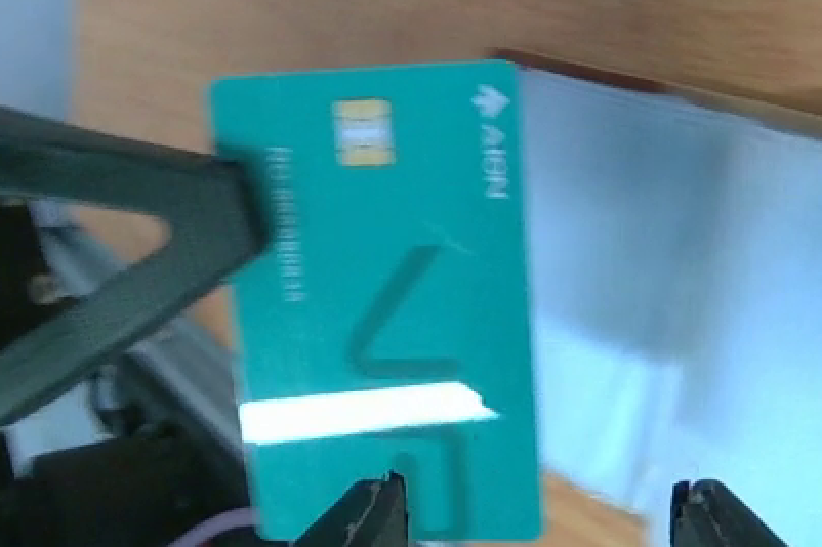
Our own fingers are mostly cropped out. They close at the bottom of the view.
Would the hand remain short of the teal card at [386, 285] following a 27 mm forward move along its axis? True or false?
True

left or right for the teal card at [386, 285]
left

